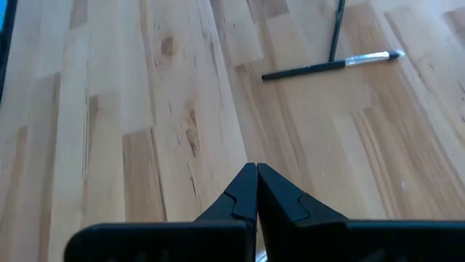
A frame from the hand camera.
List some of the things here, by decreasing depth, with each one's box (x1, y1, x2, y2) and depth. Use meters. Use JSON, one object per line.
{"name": "thin black stick", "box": [328, 0, 345, 62], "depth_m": 0.252}
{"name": "thin black stick", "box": [262, 60, 346, 82], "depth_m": 0.232}
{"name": "black paintbrush", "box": [262, 50, 405, 81], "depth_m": 0.226}

